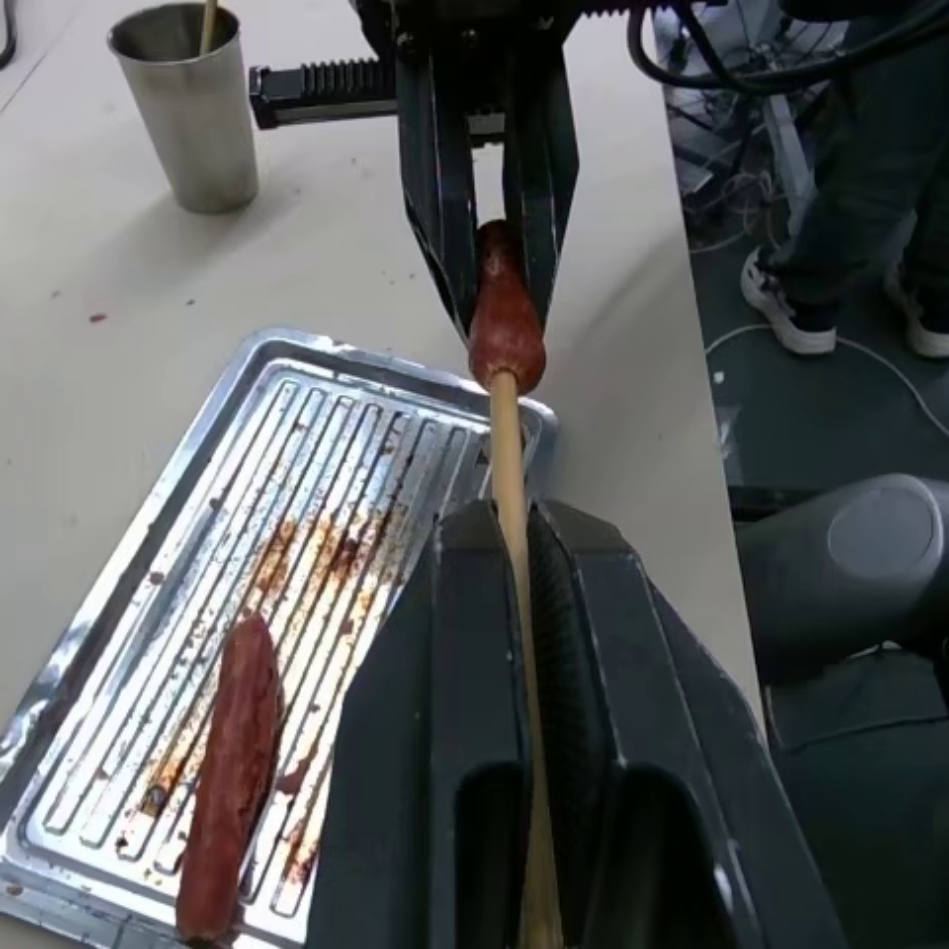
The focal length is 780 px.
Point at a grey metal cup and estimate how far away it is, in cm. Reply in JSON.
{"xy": [188, 93], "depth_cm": 37.9}
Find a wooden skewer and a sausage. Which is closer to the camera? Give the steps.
Wooden skewer: pixel (540, 908), depth ≈ 6.9 cm
Sausage: pixel (236, 776), depth ≈ 23.6 cm
Compare the depths: 6.9 < 23.6
Closer to the camera: wooden skewer
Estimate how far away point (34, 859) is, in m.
0.234
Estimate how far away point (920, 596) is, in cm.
41.5
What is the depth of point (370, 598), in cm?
28.3
